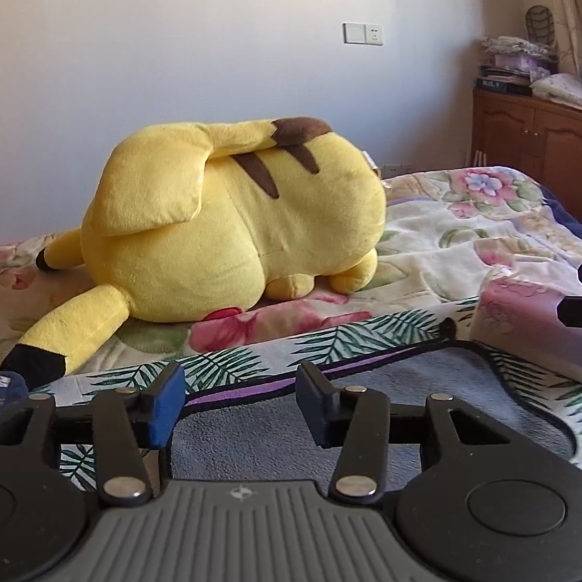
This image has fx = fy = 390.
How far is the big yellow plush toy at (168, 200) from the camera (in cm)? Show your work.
True span ≈ 22.4 cm
Endpoints: (147, 127), (203, 317)
Span in the image = √((203 - 147)² + (317 - 127)²) = 198 px
Depth = focal length · true span / span in the image = 390 · 22.4 / 198 = 44.1 cm
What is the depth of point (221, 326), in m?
0.44
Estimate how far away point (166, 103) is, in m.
1.29
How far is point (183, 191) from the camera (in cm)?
39.1
